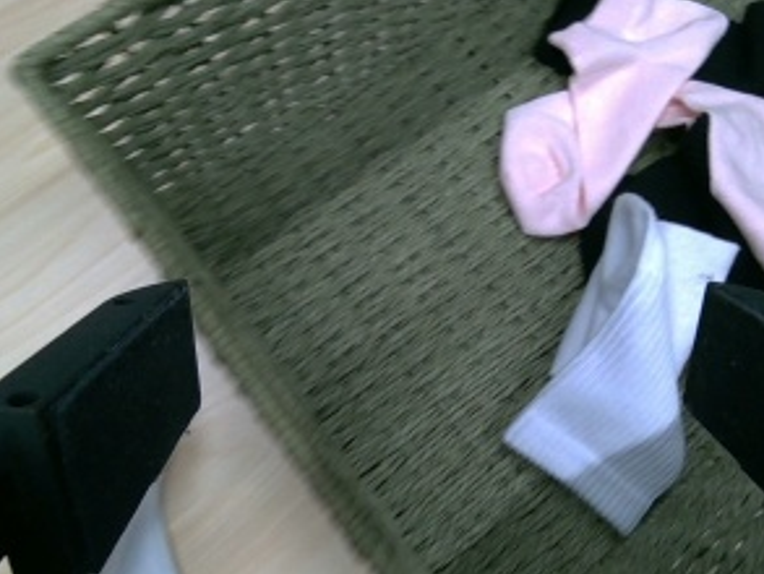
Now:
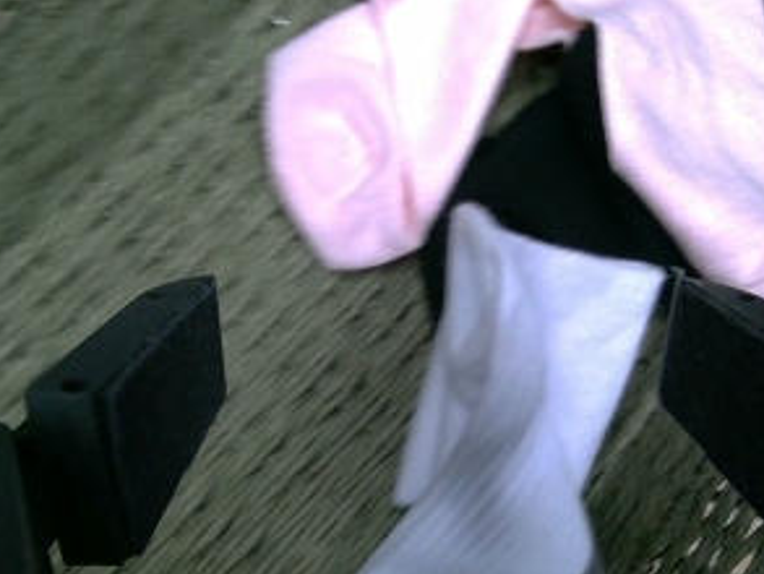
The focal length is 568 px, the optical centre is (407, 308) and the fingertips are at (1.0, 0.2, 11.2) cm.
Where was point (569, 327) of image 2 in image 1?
[679, 270]
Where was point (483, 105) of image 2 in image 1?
[633, 153]
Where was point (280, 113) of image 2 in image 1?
[511, 140]
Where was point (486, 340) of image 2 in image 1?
[631, 265]
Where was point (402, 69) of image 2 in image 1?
[585, 128]
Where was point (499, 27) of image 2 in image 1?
[648, 111]
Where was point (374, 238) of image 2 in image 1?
[557, 219]
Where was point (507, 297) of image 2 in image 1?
[649, 236]
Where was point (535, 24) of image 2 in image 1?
[669, 114]
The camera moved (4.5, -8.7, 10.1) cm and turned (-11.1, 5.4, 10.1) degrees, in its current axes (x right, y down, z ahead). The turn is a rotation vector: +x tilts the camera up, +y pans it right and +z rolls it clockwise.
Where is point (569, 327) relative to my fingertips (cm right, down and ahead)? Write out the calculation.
Same point in image 1: (679, 270)
Lens distortion: small
Without the rotation = (679, 270) rotated by (11.1, -5.4, -10.1) degrees = (605, 118)
Parallax in y = 118 - 327 = -209 px
Pixels from centre = 118 - 308 = -190 px
Depth = (focal length × move down - pixels from centre × move ahead) / parallax = (568 × (-8.7) - (-190) × 10.1) / (-209) = (-4941.6 - (-1919)) / (-209) = -3022.6 / (-209) = 14.5 cm
Right of the camera = (x - centre x) × depth / focal length = (569 - 407) × 14.5 / 568 = 4.1 cm
Down from the camera = (y - centre y) × depth / focal length = (327 - 308) × 14.5 / 568 = 0.5 cm
From the fingertips = (right, down, depth) - fingertips = (4.1, 0.5, 14.5) - (1.0, 0.2, 11.2) = (3.1, 0.3, 3.3) cm
If I closed now, would that point be between the fingertips? no
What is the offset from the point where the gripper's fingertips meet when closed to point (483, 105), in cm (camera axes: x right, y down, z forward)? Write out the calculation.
Same point in image 1: (633, 153)
Lens distortion: small
Without the rotation = (633, 153) rotated by (11.1, -5.4, -10.1) degrees = (547, -2)
Parallax in y = -2 - 105 = -107 px
Pixels from centre = -2 - 308 = -310 px
Depth = (focal length × move down - pixels from centre × move ahead) / parallax = (568 × (-8.7) - (-310) × 10.1) / (-107) = (-4941.6 - (-3131)) / (-107) = -1810.6 / (-107) = 16.9 cm
Right of the camera = (x - centre x) × depth / focal length = (483 - 407) × 16.9 / 568 = 2.3 cm
Down from the camera = (y - centre y) × depth / focal length = (105 - 308) × 16.9 / 568 = -6.0 cm
From the fingertips = (right, down, depth) - fingertips = (2.3, -6.0, 16.9) - (1.0, 0.2, 11.2) = (1.3, -6.2, 5.7) cm
If I closed now, would that point be between the fingertips? no
